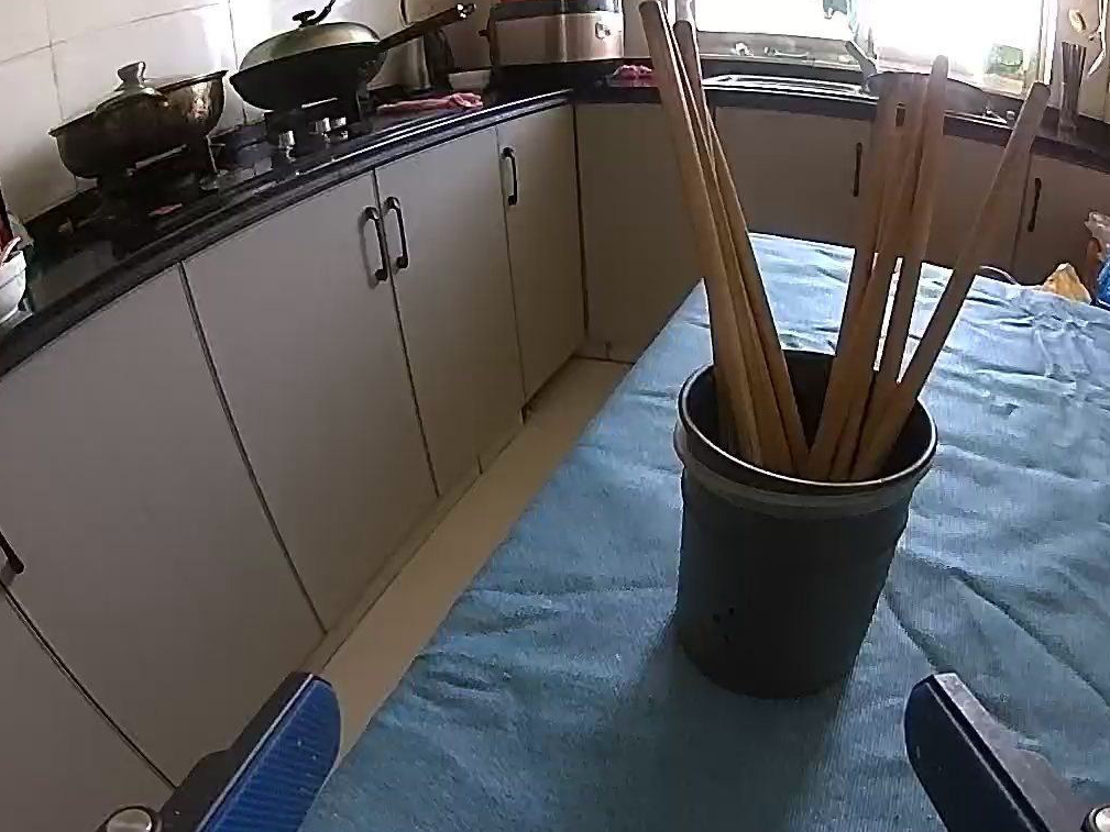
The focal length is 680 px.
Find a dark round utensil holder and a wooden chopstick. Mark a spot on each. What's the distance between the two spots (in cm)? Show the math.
Dark round utensil holder: pixel (786, 564), depth ≈ 19.1 cm
Wooden chopstick: pixel (938, 321), depth ≈ 19.4 cm
Gap in the image plane ≈ 9.2 cm
Depth gap = 19.4 - 19.1 = 0.3 cm
Distance = √(gap in the image plane² + depth gap²) = √(9.2² + 0.3²) = 9.2 cm
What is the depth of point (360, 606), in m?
1.16
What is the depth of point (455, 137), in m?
1.10
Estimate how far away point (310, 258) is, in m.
0.86
